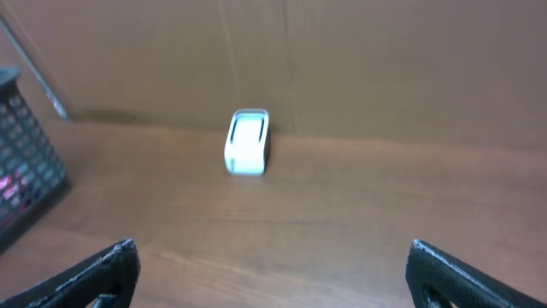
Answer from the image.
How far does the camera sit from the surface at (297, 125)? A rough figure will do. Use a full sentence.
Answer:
The distance between the lens and the surface at (297, 125) is 71 cm.
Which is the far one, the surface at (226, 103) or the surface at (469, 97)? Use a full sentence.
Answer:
Ranking the surface at (226, 103) and the surface at (469, 97) by depth, the farther comes out as the surface at (226, 103).
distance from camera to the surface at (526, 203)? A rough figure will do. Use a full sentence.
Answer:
From the viewpoint of this photo, the surface at (526, 203) is 48 cm away.
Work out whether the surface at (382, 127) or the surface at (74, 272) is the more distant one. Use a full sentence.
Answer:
Of the two, the surface at (382, 127) and the surface at (74, 272), the farther is the surface at (382, 127).
